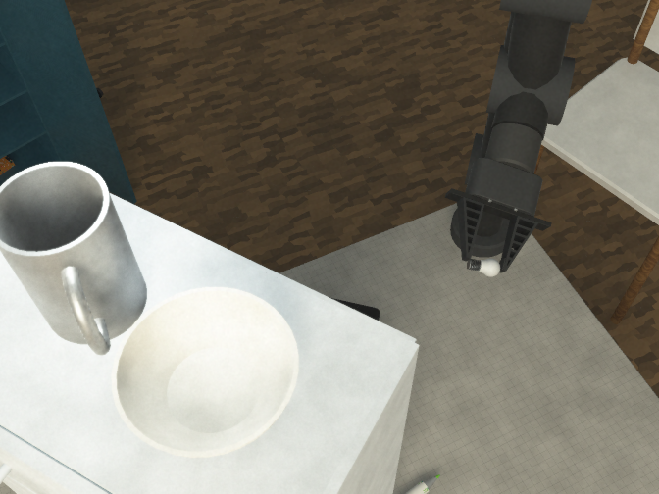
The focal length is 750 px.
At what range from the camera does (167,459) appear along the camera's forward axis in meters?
0.483

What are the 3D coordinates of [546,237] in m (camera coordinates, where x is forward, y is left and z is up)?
(2.223, -0.649, 0.028)

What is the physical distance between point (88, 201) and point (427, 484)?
78.3 cm

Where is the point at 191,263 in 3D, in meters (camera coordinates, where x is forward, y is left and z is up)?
(0.569, 0.104, -0.012)

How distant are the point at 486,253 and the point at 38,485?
951 millimetres

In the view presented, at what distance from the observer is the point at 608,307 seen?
208.2 centimetres

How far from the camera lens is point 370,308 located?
130.3 cm

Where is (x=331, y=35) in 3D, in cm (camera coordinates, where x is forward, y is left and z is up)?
(275.9, -0.9, 77.7)

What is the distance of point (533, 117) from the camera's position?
92.4 cm

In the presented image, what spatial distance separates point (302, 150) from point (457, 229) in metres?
1.155

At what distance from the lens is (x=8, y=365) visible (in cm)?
52.3

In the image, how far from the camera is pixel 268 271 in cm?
56.3

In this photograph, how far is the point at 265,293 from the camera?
0.552 metres

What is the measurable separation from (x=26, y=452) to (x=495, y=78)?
69.0cm

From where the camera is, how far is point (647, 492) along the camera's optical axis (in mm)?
1119

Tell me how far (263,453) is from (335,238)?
5.764 feet

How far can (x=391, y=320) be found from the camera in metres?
1.298

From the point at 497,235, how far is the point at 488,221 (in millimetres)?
53
